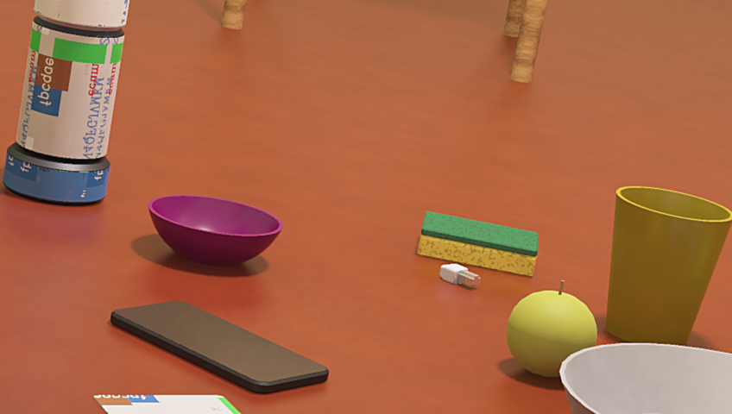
Looking through the camera, the sponge @ <478, 244> is about 1.7 m away.
The 3D distance between the can @ <54, 178> and the sponge @ <478, 244> comes to 0.4 m.
The camera sees the point at <663, 190> at a depth of 1.6 m.
The distance from the point at <663, 190> to the phone @ <220, 347> is 0.4 m.
Relative to the camera, the phone @ <220, 347> sits at a depth of 1.3 m.
